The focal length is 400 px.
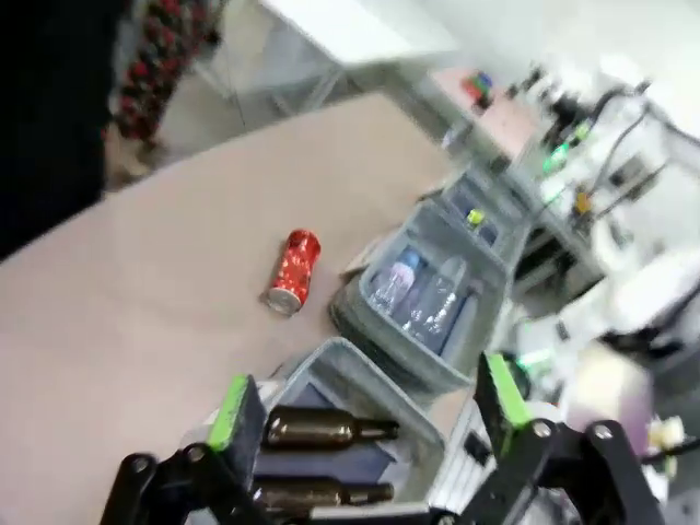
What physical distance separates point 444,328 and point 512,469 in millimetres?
617

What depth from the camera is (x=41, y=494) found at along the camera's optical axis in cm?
26.3

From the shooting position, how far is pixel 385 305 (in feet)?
1.926

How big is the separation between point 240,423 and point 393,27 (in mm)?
2061

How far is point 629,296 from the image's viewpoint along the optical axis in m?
0.698

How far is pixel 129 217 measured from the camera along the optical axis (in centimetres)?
47.5

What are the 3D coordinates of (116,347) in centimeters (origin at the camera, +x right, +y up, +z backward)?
(-26.4, -8.9, -39.0)

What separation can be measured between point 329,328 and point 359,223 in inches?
8.99

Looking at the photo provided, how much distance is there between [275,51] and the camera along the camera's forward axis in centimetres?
202.3

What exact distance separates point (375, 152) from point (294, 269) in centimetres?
45.2

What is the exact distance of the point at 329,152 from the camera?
779 mm

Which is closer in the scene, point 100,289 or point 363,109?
point 100,289

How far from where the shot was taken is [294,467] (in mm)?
432

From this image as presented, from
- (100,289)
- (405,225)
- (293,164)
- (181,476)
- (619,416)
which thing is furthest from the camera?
(619,416)

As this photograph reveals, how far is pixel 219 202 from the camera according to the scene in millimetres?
570

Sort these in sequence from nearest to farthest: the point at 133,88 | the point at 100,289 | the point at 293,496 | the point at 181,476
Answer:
the point at 181,476 < the point at 293,496 < the point at 100,289 < the point at 133,88

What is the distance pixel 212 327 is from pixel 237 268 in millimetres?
97

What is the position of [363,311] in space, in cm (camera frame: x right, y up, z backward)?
(1.8, -5.6, -51.5)

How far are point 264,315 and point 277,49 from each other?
6.596 ft

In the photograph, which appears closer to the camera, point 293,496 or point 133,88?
point 293,496

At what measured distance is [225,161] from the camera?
0.620 m

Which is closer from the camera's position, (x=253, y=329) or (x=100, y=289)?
(x=100, y=289)

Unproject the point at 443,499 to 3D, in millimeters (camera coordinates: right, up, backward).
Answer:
(180, -445, -662)
